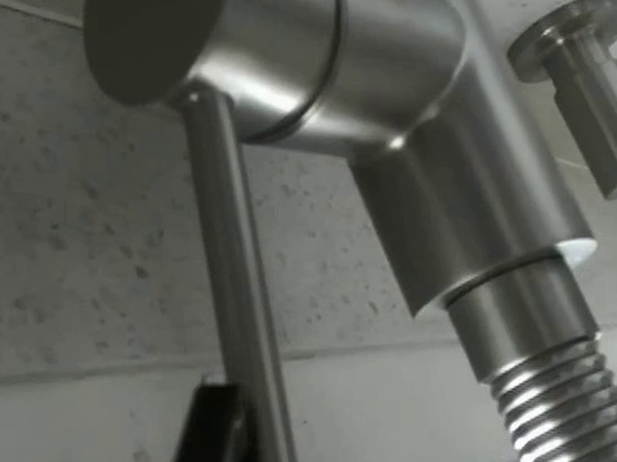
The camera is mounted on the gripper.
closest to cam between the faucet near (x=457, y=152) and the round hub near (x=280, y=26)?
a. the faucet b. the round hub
b.
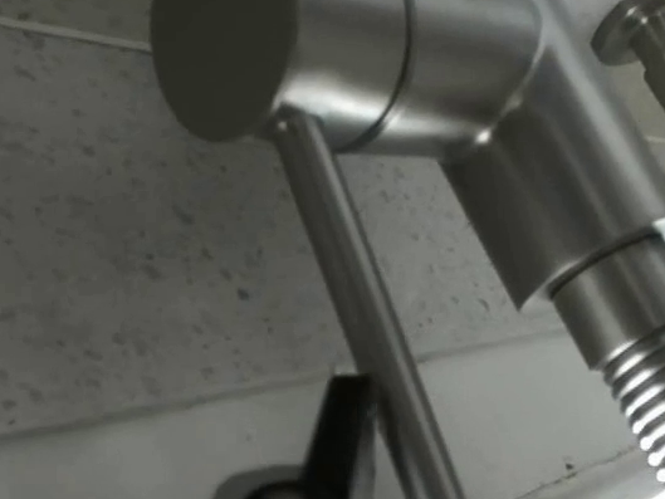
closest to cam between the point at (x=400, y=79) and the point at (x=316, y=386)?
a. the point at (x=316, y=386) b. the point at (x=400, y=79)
b.
